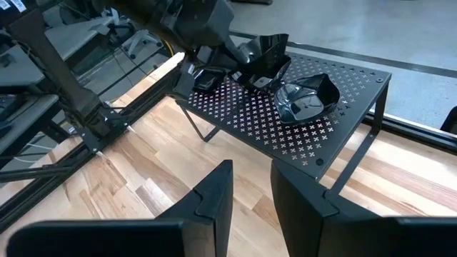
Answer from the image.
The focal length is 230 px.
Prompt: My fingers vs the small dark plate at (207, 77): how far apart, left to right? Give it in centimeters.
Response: 6.1 centimeters to the left

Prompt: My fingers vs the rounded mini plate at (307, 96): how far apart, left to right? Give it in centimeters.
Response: 9.4 centimeters to the right

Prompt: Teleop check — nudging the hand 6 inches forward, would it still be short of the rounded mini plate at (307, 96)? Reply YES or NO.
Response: YES

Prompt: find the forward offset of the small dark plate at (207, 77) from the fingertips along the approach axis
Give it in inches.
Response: approx. 14.3 inches

